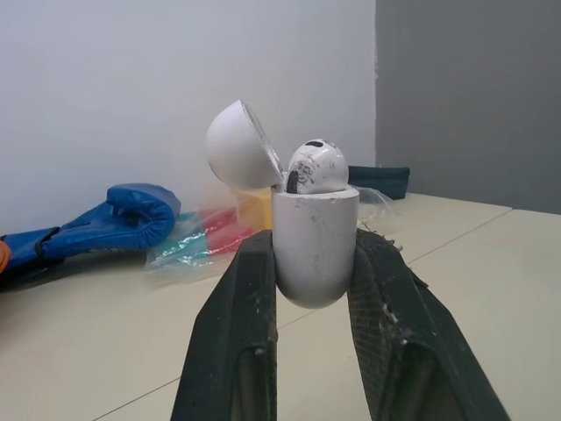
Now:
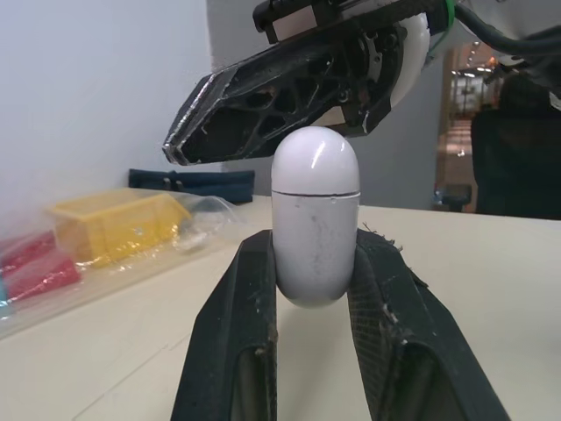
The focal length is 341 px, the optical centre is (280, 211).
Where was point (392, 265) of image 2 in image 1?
on the gripper
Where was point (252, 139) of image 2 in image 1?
moved
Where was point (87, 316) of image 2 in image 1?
hidden
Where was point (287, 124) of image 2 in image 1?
moved
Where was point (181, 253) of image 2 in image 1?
hidden
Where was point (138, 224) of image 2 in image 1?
hidden
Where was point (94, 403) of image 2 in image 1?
hidden
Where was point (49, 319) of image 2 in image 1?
hidden
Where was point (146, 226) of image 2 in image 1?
hidden
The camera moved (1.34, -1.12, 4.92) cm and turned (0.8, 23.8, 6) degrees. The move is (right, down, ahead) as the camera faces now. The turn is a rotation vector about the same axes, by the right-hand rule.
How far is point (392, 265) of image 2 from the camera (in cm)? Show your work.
Match in image 1: it moves with the camera, so can't triangulate
Depth by eye ≈ 7.2 cm
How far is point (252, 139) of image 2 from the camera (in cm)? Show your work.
Match in image 1: it moved, so can't triangulate
Depth by eye ≈ 9.8 cm
